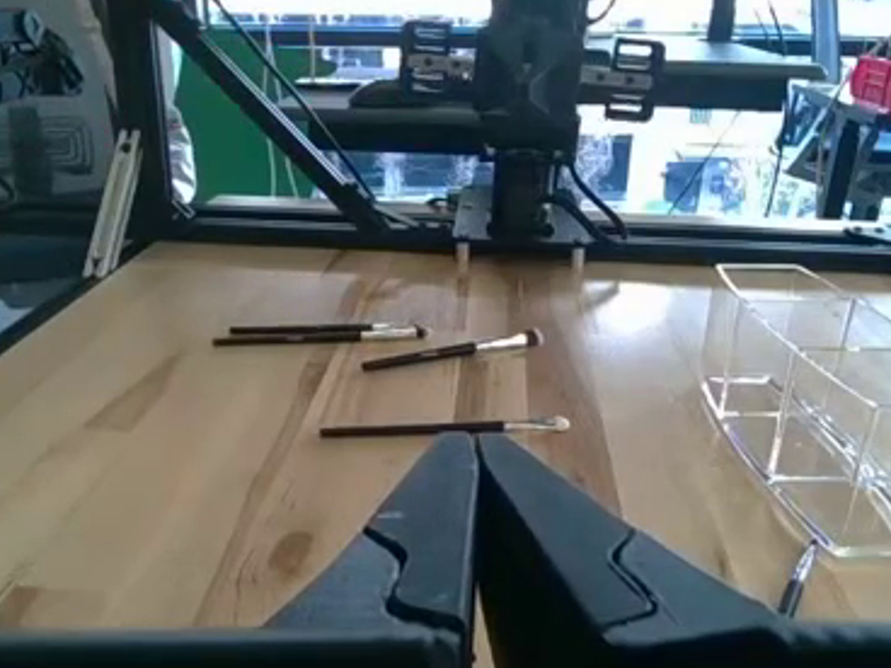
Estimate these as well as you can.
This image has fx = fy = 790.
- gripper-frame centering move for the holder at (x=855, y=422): 25 centimetres to the right and 16 centimetres down
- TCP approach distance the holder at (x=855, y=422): 32 centimetres
